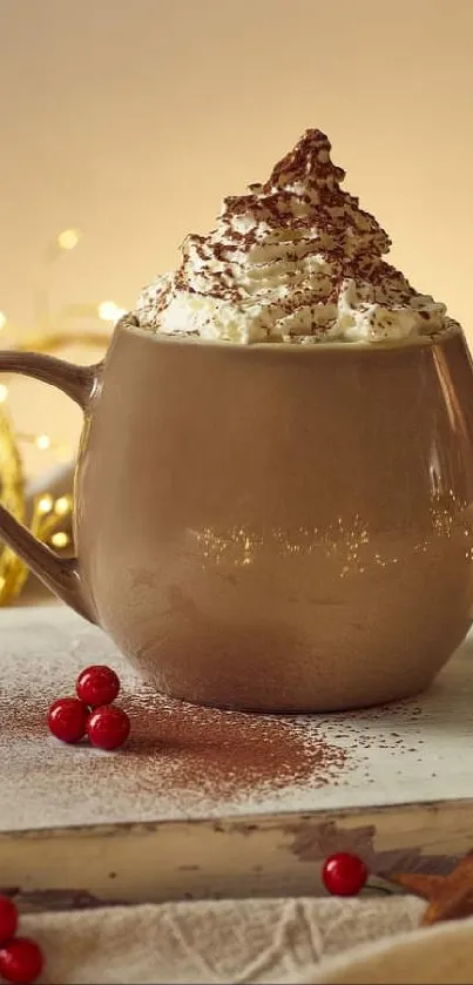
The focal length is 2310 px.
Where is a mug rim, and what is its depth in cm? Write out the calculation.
Position in the image: (288, 346)
Edge pixels: (114, 330), (464, 337)
Apparent size = √((464 − 114)² + (337 − 330)²) = 350 px
Physical size ≈ 8.3 cm
Depth = focal length × physical size ÷ apparent size = 2310 × 8.3 ÷ 350 = 54.8 cm
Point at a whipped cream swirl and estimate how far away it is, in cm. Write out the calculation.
Position in the image: (291, 267)
Edge pixels: (143, 290), (441, 304)
Apparent size = √((441 − 143)² + (304 − 290)²) = 298 px
Physical size ≈ 7.2 cm
Depth = focal length × physical size ÷ apparent size = 2310 × 7.2 ÷ 298 = 55.8 cm
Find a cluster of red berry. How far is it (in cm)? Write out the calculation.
Position in the image: (92, 710)
Edge pixels: (79, 741), (109, 667)
Apparent size = √((109 − 79)² + (741 − 667)²) = 80 px
Physical size ≈ 1.9 cm
Depth = focal length × physical size ÷ apparent size = 2310 × 1.9 ÷ 80 = 54.9 cm
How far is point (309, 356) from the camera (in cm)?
53.8
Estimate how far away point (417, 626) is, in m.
0.555
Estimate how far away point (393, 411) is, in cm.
54.5
